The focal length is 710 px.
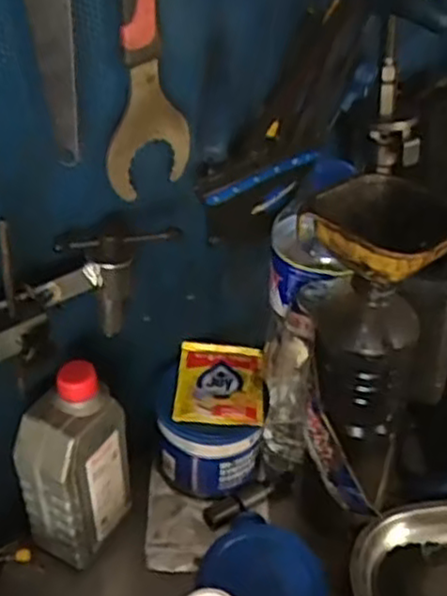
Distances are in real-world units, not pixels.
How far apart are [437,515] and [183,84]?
42.8 cm

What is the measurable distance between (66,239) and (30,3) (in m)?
0.170

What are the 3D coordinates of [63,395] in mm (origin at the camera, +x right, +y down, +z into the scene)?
(-122, 74, 538)

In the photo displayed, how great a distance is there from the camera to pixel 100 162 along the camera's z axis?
1.669ft

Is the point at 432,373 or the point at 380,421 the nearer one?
the point at 380,421

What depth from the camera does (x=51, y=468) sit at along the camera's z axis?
53.3 cm

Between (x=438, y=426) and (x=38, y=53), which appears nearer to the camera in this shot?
(x=38, y=53)

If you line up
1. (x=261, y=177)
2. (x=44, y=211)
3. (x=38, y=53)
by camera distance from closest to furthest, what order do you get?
(x=38, y=53), (x=44, y=211), (x=261, y=177)

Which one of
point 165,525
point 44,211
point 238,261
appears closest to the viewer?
point 44,211

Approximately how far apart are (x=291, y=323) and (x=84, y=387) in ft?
0.561

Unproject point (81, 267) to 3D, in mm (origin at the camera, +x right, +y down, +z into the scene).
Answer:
(-107, -23, 525)

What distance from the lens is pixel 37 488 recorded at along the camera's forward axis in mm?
553

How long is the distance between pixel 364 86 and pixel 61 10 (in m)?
0.298

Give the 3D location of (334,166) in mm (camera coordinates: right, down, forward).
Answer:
(85, -101, 543)

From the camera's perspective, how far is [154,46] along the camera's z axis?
0.486 m

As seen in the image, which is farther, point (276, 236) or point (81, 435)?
point (276, 236)

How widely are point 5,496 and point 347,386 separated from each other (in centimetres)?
30.2

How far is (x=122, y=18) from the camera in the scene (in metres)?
0.460

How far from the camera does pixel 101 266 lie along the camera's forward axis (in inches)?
20.72

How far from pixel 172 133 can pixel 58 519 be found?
1.038ft

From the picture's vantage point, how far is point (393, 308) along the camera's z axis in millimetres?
529

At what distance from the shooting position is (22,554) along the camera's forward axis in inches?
24.02

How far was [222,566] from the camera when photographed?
0.612 meters
